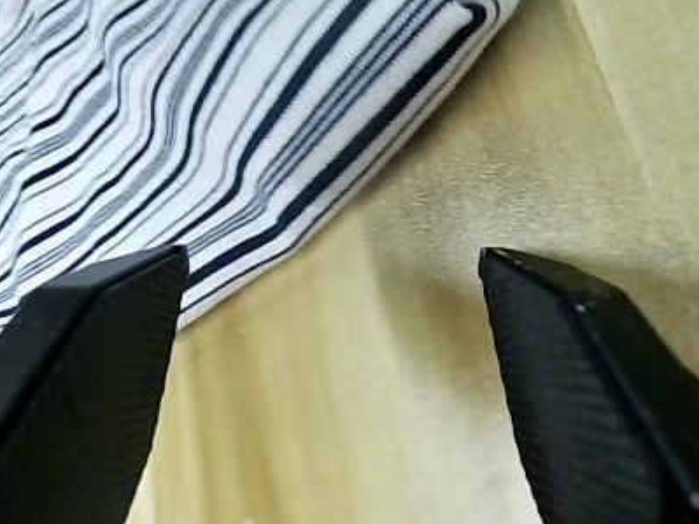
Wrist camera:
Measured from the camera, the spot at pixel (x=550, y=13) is 10.2 cm away.
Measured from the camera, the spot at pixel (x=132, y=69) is 16.7 cm away.
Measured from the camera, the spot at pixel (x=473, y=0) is 9.9 cm away.
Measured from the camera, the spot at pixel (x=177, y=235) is 15.9 cm away.
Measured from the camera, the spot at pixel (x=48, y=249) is 20.3 cm away.
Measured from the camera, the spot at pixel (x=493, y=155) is 10.9 cm away.
